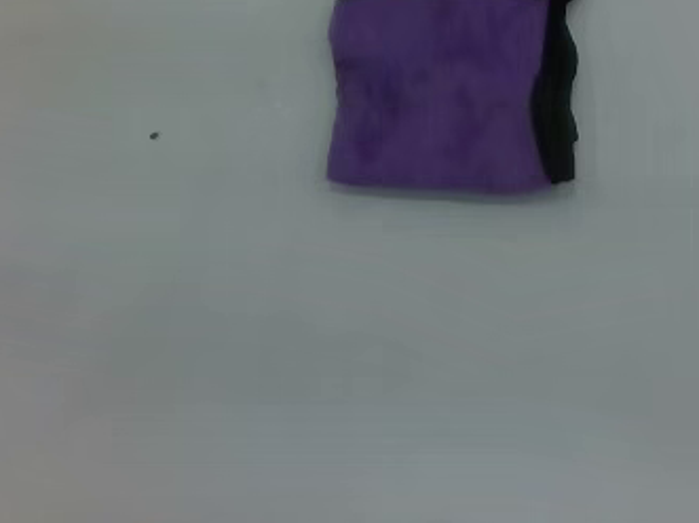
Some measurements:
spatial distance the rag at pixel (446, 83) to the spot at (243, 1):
119 mm
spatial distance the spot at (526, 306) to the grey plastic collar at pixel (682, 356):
Not in frame
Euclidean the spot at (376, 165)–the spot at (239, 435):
135 mm
